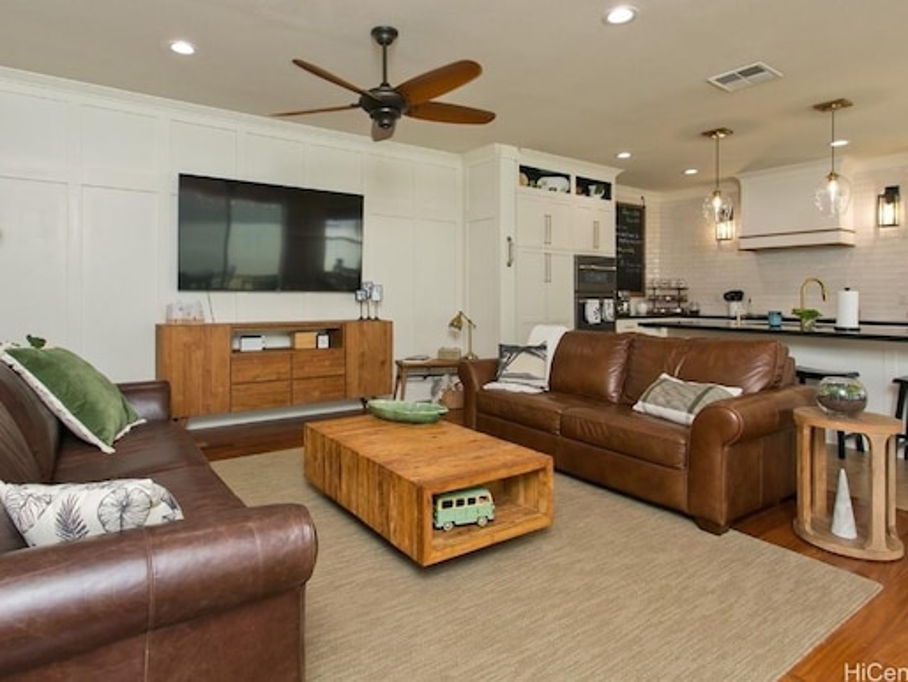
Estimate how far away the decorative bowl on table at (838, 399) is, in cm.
249.6
